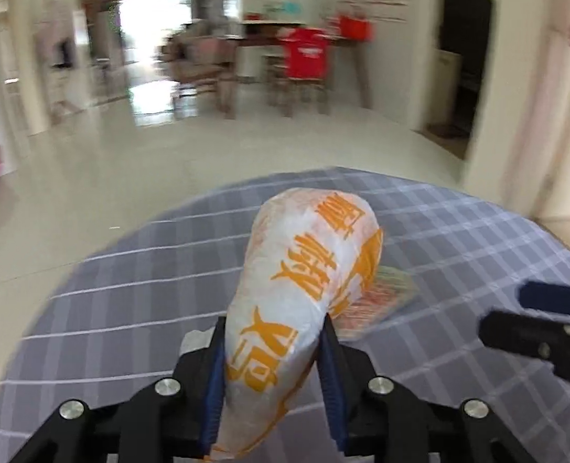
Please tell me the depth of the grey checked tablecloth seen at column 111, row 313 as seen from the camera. 7.1 inches
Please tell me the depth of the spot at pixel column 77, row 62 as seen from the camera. 108.7 inches
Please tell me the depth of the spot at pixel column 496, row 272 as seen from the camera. 8.4 inches
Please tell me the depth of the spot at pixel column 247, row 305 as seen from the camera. 4.0 inches
